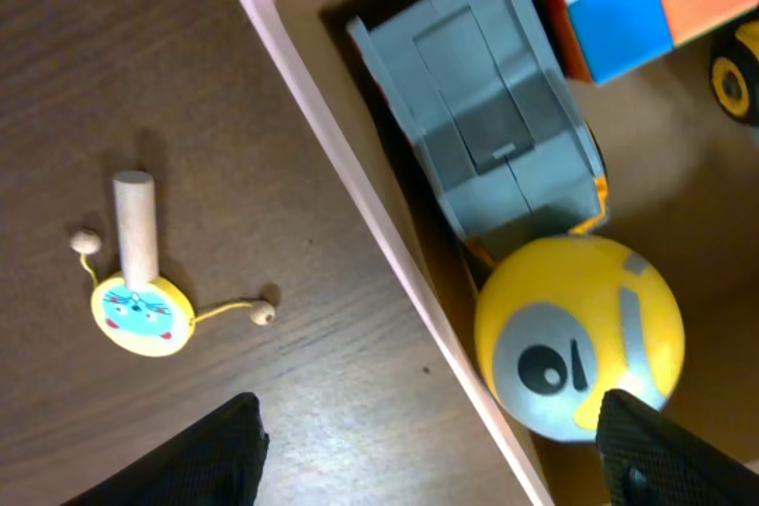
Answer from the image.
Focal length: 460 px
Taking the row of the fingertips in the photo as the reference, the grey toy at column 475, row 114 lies above it.
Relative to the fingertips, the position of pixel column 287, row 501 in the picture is lower.
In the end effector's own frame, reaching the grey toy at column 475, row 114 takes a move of 1 centimetre right, 5 centimetres up and 7 centimetres forward.
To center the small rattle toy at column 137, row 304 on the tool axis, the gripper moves 15 centimetres left and 5 centimetres down.
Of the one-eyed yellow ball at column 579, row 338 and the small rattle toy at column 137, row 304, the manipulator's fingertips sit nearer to the one-eyed yellow ball.
